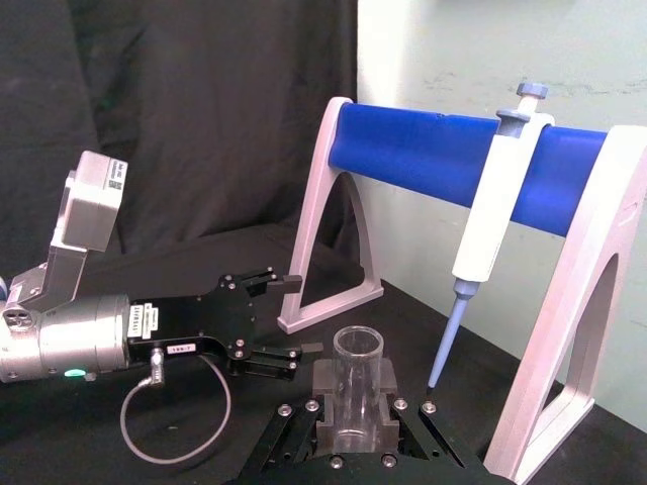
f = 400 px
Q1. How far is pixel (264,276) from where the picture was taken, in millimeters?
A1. That's 374 millimeters.

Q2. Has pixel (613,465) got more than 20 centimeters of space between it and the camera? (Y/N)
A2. Y.

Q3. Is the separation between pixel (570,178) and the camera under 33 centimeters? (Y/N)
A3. Y.

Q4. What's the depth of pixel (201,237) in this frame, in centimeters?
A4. Somewhere near 75.0 centimeters.

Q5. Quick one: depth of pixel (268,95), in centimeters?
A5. Around 72.6 centimeters.

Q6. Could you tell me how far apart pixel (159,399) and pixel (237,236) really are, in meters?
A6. They're about 0.404 meters apart.

